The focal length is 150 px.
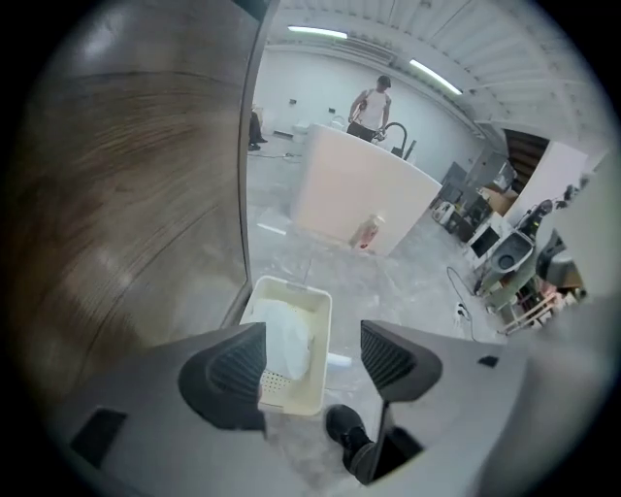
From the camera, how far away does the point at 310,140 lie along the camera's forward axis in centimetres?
63.8

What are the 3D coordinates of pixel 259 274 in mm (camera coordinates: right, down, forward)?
(-243, 108, 640)

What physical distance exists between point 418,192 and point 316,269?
27.49 inches

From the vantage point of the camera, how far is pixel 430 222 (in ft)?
6.700

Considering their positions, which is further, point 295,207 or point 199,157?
point 295,207

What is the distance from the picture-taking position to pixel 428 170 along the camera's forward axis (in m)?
3.335

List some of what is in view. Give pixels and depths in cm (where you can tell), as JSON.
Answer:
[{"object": "faucet", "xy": [406, 133]}, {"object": "white towel", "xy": [289, 340]}, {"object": "cream plastic basket", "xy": [291, 392]}, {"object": "white sink counter", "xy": [359, 193], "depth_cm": 74.1}, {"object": "pink bottle", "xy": [368, 233], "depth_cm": 86.3}]

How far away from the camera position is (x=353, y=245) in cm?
96.3

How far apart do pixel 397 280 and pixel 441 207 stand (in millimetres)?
2437

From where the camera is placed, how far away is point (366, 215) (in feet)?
2.705

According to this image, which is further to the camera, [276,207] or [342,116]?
[342,116]

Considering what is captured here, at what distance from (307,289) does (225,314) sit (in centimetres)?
27.1

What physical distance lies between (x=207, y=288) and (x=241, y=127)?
0.755 feet

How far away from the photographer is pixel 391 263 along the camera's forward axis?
3.193ft

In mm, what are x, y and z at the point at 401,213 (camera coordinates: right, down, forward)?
(517, -221, 771)

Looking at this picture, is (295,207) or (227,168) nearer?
(227,168)

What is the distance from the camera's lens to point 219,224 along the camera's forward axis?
18.2cm

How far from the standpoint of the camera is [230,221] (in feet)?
0.674
